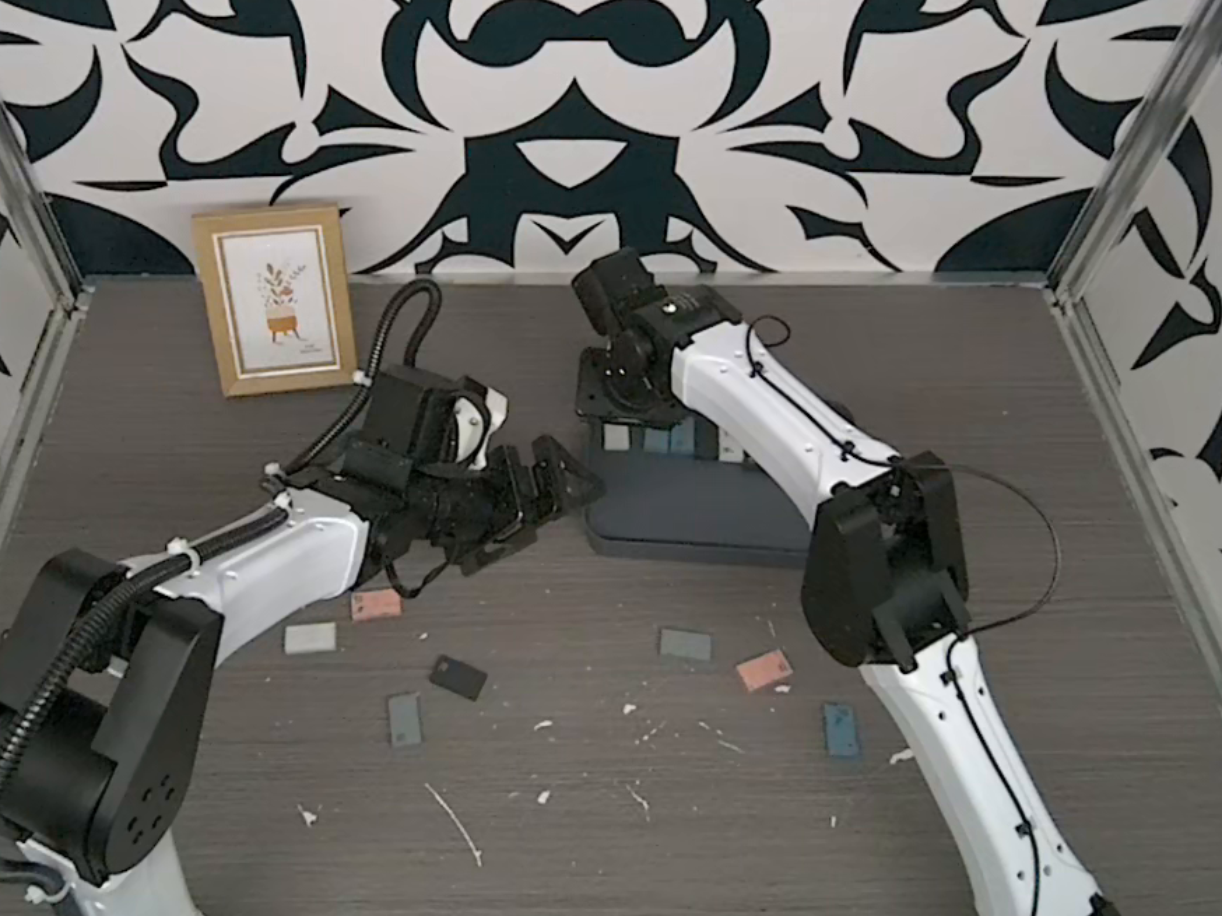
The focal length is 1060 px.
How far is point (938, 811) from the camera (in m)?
0.708
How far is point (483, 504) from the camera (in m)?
0.812
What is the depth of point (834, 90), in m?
1.082
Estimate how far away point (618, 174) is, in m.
1.154
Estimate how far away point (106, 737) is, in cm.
47.6
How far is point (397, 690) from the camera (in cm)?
92.2
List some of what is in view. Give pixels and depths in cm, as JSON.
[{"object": "grey eraser", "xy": [403, 711], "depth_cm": 90.1}, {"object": "pink eraser", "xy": [771, 667], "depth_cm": 92.8}, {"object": "black eraser", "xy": [457, 677], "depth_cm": 93.0}, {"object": "blue eraser", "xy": [839, 719], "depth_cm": 89.5}, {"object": "wooden picture frame", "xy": [281, 301], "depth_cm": 108.1}]
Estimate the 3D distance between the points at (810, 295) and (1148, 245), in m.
0.353
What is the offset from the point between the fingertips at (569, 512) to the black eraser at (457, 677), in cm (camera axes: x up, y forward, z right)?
-14.8, 3.1, -9.7
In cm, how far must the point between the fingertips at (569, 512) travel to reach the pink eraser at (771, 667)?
22.7
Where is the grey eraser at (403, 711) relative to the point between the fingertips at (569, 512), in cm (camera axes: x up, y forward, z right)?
-16.9, 0.1, -14.1
